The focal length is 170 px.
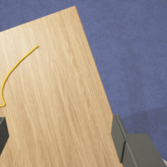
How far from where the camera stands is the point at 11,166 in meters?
0.367

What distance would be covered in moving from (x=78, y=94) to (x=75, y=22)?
180 millimetres

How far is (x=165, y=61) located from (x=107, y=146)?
3.568 feet

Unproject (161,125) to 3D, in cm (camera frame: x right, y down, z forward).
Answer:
(52.9, 28.4, 118.0)

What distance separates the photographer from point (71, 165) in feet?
1.178

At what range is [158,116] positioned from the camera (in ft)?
3.910

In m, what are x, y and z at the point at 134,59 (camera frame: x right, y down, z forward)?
(0.376, -0.183, 1.278)

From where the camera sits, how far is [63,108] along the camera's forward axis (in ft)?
1.253

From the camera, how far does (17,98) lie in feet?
1.294

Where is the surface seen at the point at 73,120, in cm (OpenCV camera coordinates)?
(-2.3, 8.3, 37.6)

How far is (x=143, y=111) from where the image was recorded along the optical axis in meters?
1.205

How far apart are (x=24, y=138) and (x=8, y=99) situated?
0.101 metres

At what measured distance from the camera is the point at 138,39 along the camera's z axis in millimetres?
1302

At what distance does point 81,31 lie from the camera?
41.3 centimetres

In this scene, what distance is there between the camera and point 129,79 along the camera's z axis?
1253 mm
